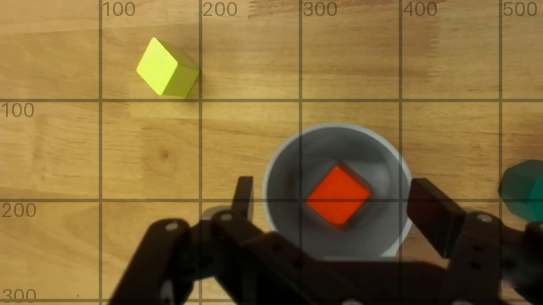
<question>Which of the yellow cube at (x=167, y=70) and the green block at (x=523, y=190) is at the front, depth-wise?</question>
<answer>green block</answer>
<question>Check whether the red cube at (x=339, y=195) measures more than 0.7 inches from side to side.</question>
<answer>Yes</answer>
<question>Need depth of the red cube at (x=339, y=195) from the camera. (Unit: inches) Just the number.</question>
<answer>7.8</answer>
